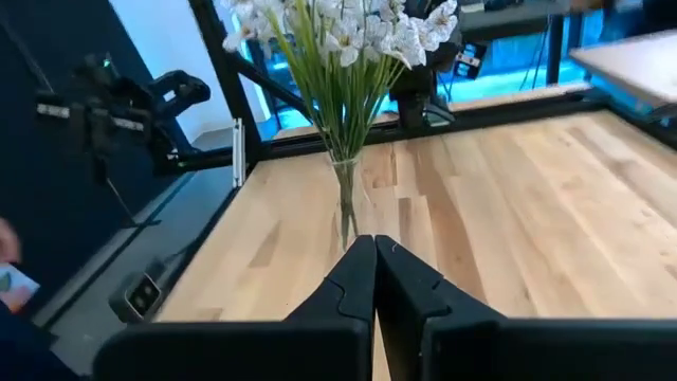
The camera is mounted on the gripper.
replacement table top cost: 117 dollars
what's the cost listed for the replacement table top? 117 dollars
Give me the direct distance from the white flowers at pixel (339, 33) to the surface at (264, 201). 40.2 centimeters
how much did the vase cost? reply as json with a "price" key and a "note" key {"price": null, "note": "can't tell the price from the photo"}
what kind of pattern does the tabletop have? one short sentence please it has a wood grain pattern with lighter and darker planks.
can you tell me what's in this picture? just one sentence a black gripper points toward a clear vase of white flowers standing on a wooden table, with a black frame and robot-like equipment around it.
